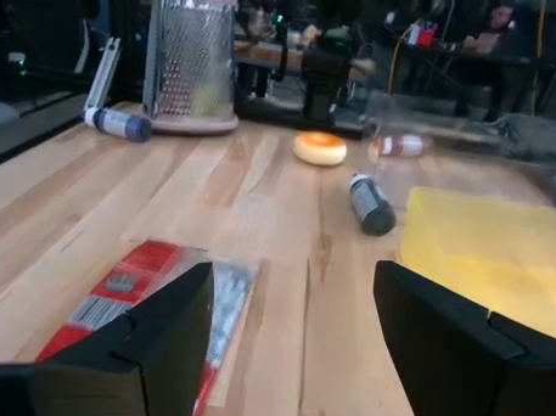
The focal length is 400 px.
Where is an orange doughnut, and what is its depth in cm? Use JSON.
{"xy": [320, 147], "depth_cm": 57.7}
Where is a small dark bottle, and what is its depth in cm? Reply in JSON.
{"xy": [374, 212], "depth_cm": 41.5}
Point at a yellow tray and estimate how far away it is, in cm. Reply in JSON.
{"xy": [552, 265], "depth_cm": 40.6}
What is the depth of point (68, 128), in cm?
58.8
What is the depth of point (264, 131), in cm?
68.6
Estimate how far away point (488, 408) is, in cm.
6.2
